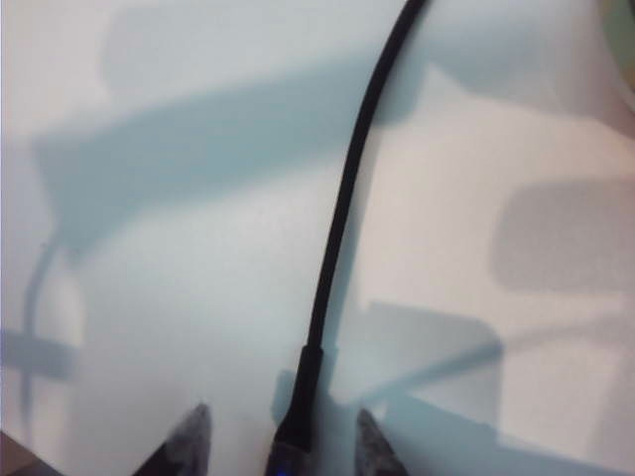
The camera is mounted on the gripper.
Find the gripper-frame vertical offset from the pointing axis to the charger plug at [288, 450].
Move the gripper 0.024 m down.
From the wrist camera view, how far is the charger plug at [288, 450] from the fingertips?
About 0.025 m from the charger plug at [288, 450].
